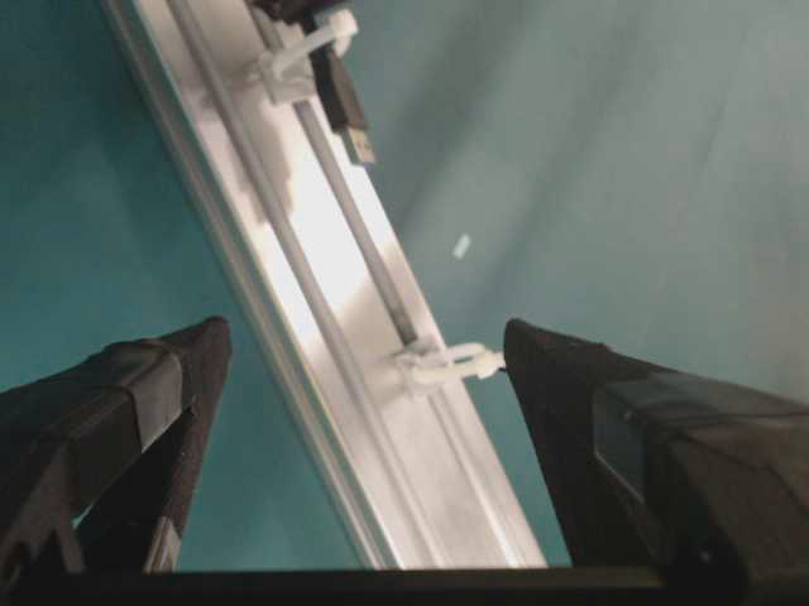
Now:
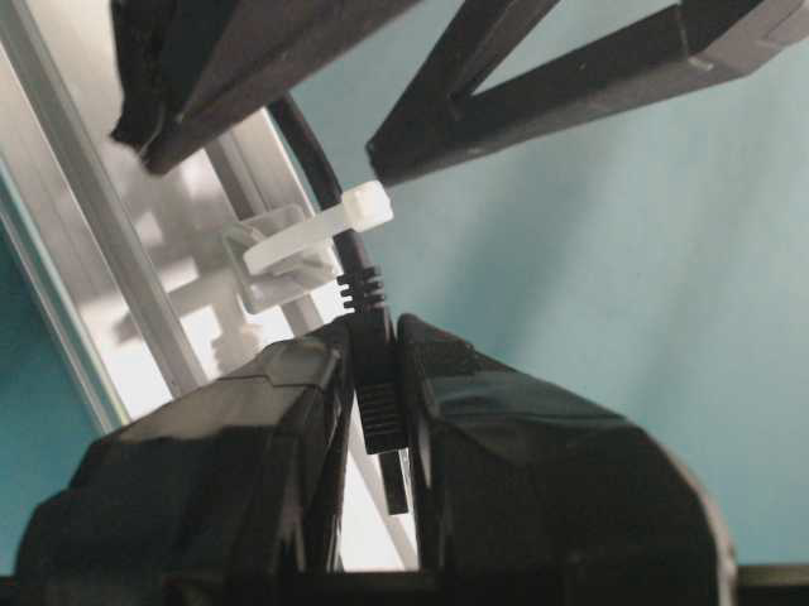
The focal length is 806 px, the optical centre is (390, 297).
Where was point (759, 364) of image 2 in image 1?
[612, 211]
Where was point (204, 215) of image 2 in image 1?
[247, 50]
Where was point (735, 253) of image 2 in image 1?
[597, 135]
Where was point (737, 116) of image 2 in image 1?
[604, 44]
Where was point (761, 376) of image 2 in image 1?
[613, 219]
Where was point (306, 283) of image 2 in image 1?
[305, 91]
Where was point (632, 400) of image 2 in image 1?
[517, 219]
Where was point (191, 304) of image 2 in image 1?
[240, 97]
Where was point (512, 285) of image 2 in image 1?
[436, 134]
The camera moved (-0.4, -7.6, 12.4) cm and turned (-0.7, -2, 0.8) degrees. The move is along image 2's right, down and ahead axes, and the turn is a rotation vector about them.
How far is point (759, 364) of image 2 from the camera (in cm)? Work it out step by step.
In image 1: (612, 211)
Lens distortion: small
With the camera's turn undone = (612, 211) rotated by (0.7, 2, -0.8) degrees = (642, 197)
Parallax in y = 197 - 364 = -167 px
Pixels from centre = 197 - 297 = -100 px
Depth = (focal length * move down - pixels from centre * move ahead) / parallax = (806 * (-7.6) - (-100) * 12.4) / (-167) = (-6125.6 - (-1240)) / (-167) = -4885.6 / (-167) = 29.3 cm
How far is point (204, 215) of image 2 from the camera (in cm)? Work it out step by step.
In image 1: (247, 50)
Lens distortion: small
With the camera's turn undone = (247, 50) rotated by (0.7, 2, -0.8) degrees = (272, 42)
Parallax in y = 42 - 215 = -173 px
Pixels from centre = 42 - 297 = -255 px
Depth = (focal length * move down - pixels from centre * move ahead) / parallax = (806 * (-7.6) - (-255) * 12.4) / (-173) = (-6125.6 - (-3162)) / (-173) = -2963.6 / (-173) = 17.1 cm
